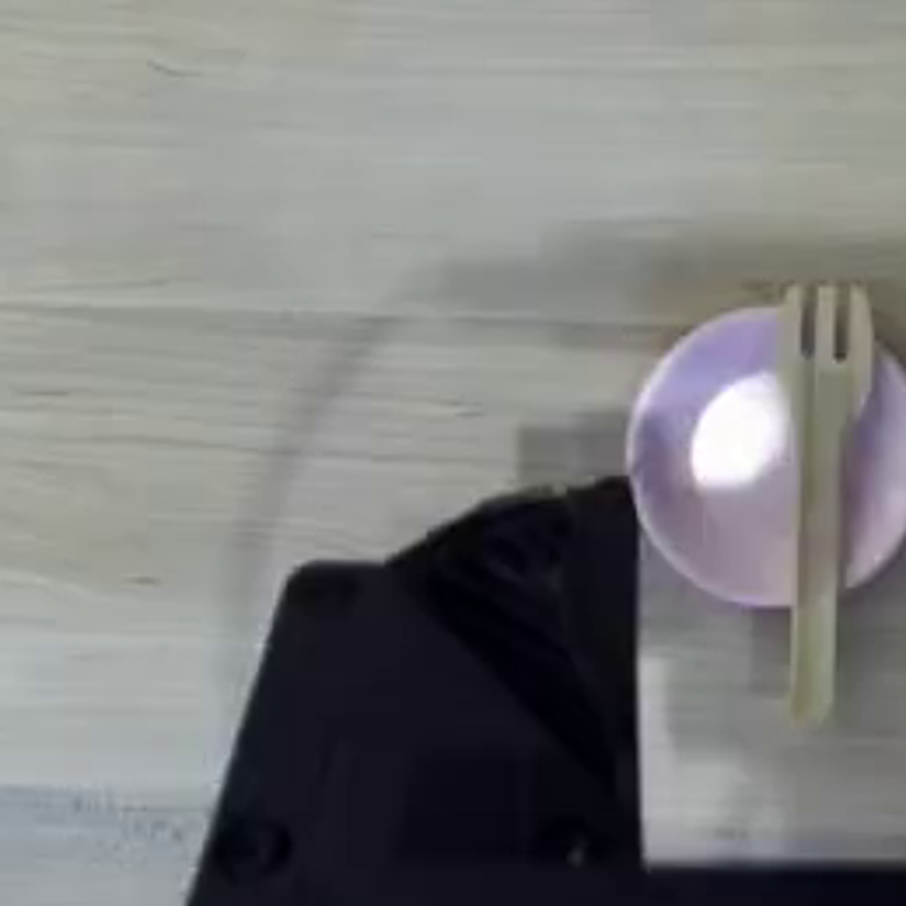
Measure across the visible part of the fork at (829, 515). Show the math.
Physical span ≈ 11.6 cm
Edges: (829, 285), (829, 718)
Span in the image = 718 - 285 = 433 px
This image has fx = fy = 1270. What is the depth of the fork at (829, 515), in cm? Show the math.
Depth = focal length * physical span / span in the image = 1270 * 11.6 / 433 = 34.0 cm
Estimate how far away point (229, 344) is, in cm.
35.7
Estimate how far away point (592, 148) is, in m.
0.350
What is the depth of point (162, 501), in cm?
35.9
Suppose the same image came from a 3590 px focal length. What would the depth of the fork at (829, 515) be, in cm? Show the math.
Depth = focal length * physical span / span in the image = 3590 * 11.6 / 433 = 96.2 cm
